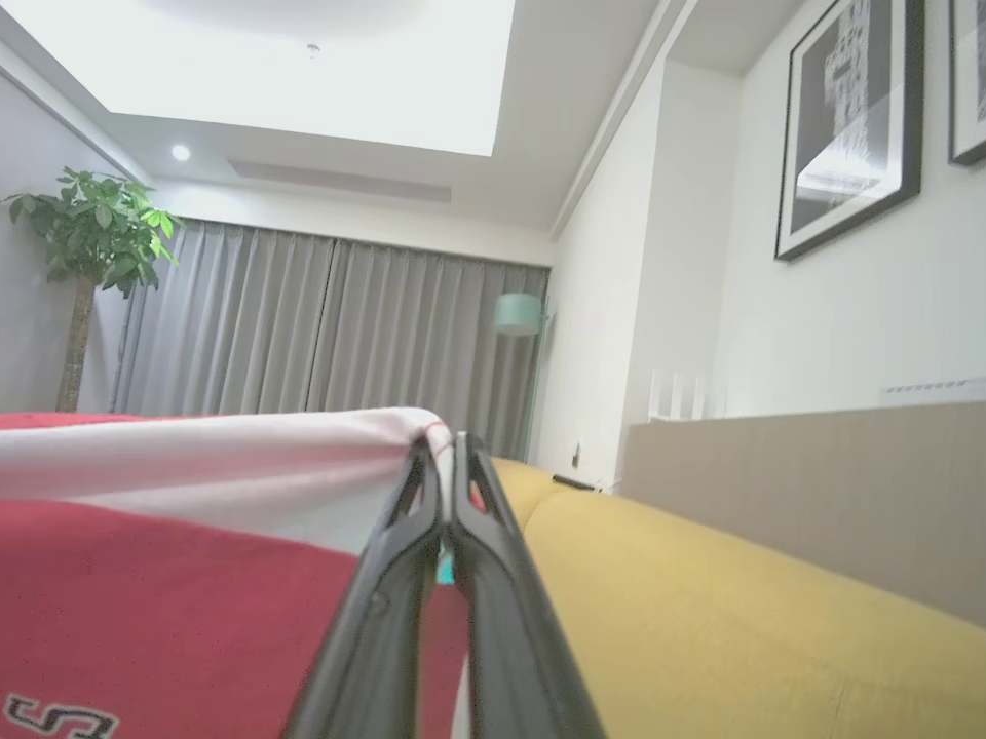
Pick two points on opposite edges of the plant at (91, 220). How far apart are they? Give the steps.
Actual size ≈ 58.9 cm
Edge pixels: (81, 277), (100, 176)
Apparent size = √((100 − 81)² + (277 − 176)²) = 103 px
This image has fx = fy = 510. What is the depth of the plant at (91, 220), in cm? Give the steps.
Distance = focal length × actual size ÷ apparent size = 510 × 58.9 ÷ 103 = 291.6 cm
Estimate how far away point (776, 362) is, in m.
1.313
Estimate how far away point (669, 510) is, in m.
1.254
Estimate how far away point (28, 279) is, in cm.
277.3
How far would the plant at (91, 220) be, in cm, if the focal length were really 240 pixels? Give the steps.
Distance = focal length × actual size ÷ apparent size = 240 × 58.9 ÷ 103 = 137.2 cm
